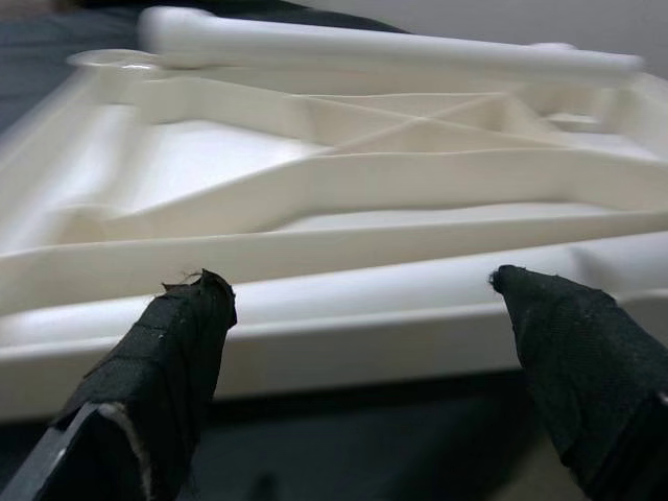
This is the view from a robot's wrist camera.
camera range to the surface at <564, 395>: 7.5cm.
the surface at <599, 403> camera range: 6.7cm.
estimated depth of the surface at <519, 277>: 9.7cm.
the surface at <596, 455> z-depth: 6.7cm.
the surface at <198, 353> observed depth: 7.9cm.
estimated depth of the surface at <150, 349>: 6.7cm.
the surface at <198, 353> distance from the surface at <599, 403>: 7.0cm.
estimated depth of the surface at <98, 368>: 6.4cm.
